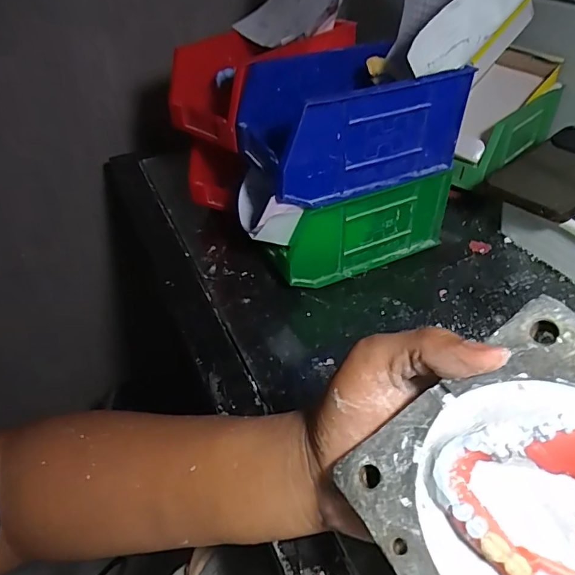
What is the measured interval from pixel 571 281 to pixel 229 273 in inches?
12.29

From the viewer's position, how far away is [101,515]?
11.42 inches

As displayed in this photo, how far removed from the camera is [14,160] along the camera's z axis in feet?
2.393

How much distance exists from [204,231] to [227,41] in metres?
0.184

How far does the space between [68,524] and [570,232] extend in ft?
1.435

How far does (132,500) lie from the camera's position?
0.285 meters

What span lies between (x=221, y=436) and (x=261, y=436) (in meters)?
0.028

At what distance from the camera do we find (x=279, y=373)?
37.2cm

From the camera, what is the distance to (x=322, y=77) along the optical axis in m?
0.398

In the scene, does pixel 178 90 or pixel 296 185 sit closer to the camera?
pixel 296 185

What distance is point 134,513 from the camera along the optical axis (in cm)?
28.4

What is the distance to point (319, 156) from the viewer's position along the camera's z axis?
1.177ft

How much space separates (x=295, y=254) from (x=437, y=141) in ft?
0.493

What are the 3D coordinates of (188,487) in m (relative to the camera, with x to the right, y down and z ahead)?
(-0.057, 0.116, 0.274)

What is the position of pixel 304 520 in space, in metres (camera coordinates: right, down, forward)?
(0.009, 0.124, 0.253)

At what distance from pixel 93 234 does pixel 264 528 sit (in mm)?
671

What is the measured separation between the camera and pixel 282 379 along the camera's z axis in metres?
0.367

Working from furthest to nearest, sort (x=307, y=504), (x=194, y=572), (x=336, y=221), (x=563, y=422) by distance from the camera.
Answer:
(x=194, y=572)
(x=336, y=221)
(x=307, y=504)
(x=563, y=422)

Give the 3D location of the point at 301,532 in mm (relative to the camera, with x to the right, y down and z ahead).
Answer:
(7, 132, 257)

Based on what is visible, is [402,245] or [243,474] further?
[402,245]

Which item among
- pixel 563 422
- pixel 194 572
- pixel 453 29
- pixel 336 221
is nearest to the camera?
pixel 563 422

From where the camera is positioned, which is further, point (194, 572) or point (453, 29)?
point (194, 572)

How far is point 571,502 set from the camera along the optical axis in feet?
0.634
